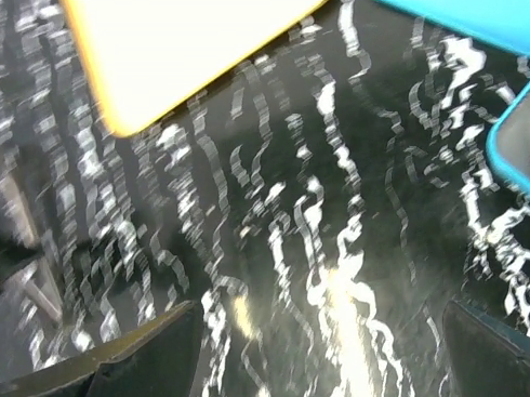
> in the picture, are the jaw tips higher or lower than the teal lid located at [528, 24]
lower
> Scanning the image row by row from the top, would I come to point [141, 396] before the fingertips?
no
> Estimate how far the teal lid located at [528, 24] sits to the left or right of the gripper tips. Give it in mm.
161 mm right
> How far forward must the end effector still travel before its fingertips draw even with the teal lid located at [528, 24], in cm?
26.9 cm
